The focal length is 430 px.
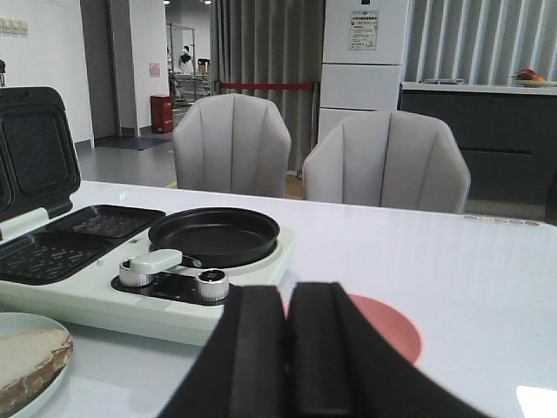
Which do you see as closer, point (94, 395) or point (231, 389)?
point (231, 389)

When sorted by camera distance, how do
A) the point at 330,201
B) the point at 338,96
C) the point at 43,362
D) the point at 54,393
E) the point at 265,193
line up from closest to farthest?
the point at 43,362 < the point at 54,393 < the point at 330,201 < the point at 265,193 < the point at 338,96

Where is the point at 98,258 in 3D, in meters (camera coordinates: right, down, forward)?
(-0.205, 0.068, 0.498)

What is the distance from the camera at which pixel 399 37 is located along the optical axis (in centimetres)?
297.5

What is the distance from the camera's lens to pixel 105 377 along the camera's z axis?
397 millimetres

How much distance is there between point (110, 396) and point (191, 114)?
4.949ft

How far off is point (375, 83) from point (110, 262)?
2922 mm

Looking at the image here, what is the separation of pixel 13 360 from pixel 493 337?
0.47 m

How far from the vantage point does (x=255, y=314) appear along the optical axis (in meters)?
0.10

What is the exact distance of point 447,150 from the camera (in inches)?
48.00

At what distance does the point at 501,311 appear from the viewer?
1.720 feet

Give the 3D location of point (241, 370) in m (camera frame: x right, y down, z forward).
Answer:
(-0.006, 0.032, 0.080)

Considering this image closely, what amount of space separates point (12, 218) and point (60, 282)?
180 mm

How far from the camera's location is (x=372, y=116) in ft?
4.47

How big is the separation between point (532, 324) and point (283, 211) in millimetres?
476

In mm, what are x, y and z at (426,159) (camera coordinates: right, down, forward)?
(446, -115, 1273)

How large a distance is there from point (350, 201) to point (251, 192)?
609mm

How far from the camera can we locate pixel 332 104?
3.26m

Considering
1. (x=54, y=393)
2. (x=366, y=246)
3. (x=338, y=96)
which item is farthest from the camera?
(x=338, y=96)

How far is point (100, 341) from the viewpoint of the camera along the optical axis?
0.45 meters

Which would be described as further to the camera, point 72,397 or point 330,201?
point 330,201

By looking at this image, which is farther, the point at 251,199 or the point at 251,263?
the point at 251,199

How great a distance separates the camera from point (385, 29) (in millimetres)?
2989
